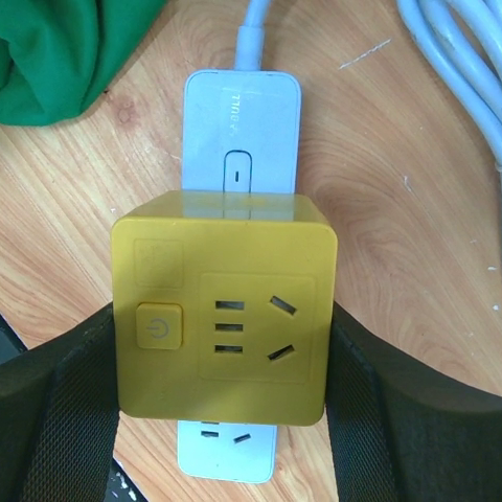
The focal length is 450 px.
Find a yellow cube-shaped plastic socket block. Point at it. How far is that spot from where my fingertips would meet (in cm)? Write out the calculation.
Where the fingertips would meet: at (225, 307), depth: about 14.9 cm
Yellow cube-shaped plastic socket block: at (224, 256), depth: about 11.3 cm
Ahead = object depth - fingertip depth = 11.3 - 14.9 = -3.6 cm
Right of the fingertips: about 0.1 cm
Down from the fingertips: about -1.7 cm
Straight-line distance = sqrt(ahead^2 + right^2 + down^2) = sqrt((-3.6)^2 + 0.1^2 + (-1.7)^2) = 4.0 cm
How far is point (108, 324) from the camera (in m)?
0.12
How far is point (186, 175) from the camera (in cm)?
17.2
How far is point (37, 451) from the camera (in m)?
0.08
